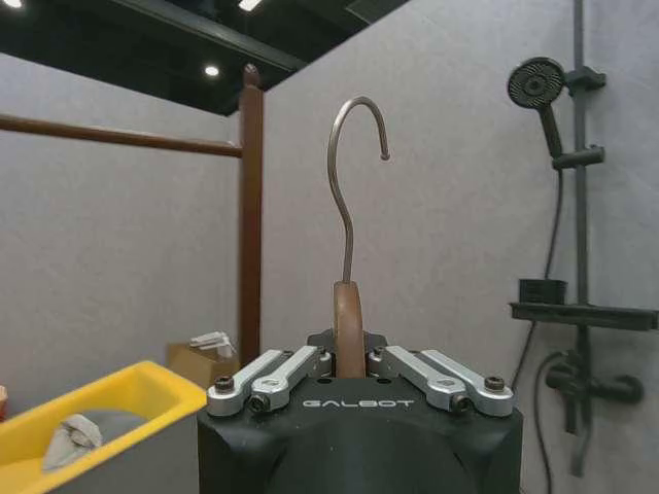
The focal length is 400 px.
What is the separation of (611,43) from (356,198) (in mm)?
845

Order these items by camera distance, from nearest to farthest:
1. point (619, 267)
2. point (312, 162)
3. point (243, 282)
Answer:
1. point (243, 282)
2. point (619, 267)
3. point (312, 162)

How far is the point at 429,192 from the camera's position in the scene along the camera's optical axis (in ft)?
4.218

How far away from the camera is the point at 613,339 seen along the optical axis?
915mm

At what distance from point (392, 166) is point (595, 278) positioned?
68.8cm

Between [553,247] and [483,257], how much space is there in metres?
0.187

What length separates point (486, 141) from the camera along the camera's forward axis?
1.159m

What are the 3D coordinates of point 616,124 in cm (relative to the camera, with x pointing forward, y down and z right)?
(93.4, -29.5, 67.4)

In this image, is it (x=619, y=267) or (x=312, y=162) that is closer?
(x=619, y=267)

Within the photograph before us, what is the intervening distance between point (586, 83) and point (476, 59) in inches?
13.99

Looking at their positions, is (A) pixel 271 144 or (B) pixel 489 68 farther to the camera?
(A) pixel 271 144

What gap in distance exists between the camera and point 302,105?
70.32 inches

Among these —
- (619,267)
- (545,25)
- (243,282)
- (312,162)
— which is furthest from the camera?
(312,162)

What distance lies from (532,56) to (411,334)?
86.7cm

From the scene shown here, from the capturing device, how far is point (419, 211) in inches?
51.62

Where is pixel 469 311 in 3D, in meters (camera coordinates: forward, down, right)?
(1.168, 0.175, 0.414)

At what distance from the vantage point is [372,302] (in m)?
1.430

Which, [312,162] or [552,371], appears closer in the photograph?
[552,371]

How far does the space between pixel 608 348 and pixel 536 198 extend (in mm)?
395

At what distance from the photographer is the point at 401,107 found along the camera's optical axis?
138.9cm

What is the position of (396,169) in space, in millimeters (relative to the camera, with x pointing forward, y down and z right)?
(1388, -279, 244)

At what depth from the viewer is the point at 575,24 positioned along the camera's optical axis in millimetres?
962

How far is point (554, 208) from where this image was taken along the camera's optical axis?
1020mm
